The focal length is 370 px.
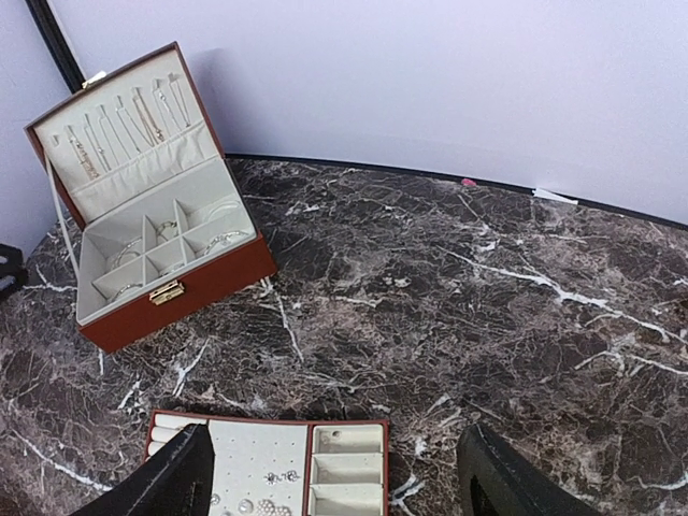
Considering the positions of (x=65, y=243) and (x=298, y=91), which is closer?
(x=298, y=91)

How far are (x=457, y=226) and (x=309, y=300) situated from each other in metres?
0.187

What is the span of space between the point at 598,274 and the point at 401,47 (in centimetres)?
33.6

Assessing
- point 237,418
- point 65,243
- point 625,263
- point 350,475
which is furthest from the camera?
point 65,243

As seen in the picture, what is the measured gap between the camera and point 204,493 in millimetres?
85

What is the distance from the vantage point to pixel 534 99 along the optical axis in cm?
35.4

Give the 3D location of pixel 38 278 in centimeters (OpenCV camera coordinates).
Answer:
(-49.8, 3.4, 48.1)

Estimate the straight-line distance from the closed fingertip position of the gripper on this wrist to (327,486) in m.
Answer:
0.188

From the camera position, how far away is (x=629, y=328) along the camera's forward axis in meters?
0.284

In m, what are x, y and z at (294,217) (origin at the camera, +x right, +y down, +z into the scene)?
(-0.050, -0.051, 0.456)

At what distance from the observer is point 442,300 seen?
13.71 inches

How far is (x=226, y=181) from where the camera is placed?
19.11 inches

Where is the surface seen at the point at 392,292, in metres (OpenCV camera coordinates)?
(0.059, 0.034, 0.363)

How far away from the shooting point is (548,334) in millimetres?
303

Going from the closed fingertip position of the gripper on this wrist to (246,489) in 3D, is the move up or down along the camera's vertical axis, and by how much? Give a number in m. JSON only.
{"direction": "down", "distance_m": 0.127}

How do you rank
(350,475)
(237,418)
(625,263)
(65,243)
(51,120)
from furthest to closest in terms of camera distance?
(65,243) → (51,120) → (625,263) → (237,418) → (350,475)

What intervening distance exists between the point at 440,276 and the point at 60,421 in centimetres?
46.1

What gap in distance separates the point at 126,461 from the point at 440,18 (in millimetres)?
560

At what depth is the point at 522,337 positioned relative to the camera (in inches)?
12.11

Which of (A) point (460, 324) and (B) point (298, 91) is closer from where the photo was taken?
(A) point (460, 324)

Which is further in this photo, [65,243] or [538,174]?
[65,243]

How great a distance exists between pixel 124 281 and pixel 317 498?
0.344 metres

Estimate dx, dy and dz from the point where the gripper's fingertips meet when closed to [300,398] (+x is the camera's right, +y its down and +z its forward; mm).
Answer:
(-30, 71, 216)

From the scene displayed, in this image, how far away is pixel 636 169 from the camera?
1.145 feet

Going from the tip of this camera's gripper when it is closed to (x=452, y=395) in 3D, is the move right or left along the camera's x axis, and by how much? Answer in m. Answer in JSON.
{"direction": "right", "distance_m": 0.100}

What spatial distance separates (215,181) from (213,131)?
68 mm

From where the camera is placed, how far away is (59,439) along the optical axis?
0.993 feet
